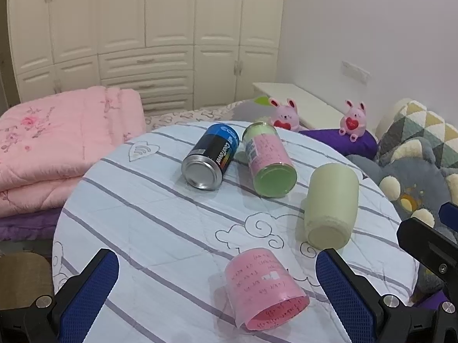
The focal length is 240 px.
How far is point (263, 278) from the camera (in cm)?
18.9
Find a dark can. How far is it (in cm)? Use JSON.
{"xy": [204, 167], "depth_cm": 33.3}
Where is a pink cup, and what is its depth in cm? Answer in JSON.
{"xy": [264, 296], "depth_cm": 17.6}
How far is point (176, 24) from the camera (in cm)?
156.5
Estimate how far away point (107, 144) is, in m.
0.833
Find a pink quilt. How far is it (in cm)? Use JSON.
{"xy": [26, 165], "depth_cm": 63.8}
